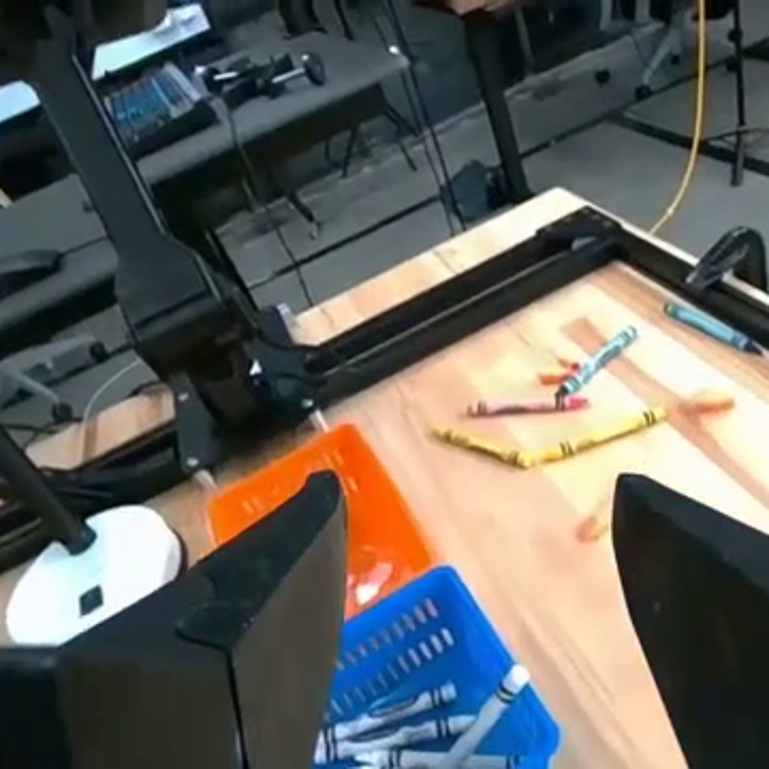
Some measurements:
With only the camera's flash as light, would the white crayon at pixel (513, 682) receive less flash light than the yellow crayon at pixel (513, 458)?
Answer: no
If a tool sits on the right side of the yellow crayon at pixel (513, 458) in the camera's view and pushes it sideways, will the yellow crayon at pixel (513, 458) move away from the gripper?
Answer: no
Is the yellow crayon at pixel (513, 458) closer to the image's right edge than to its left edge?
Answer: yes
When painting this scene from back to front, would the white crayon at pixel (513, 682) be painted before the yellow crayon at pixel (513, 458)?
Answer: no
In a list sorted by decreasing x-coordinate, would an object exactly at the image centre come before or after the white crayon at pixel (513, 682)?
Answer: after
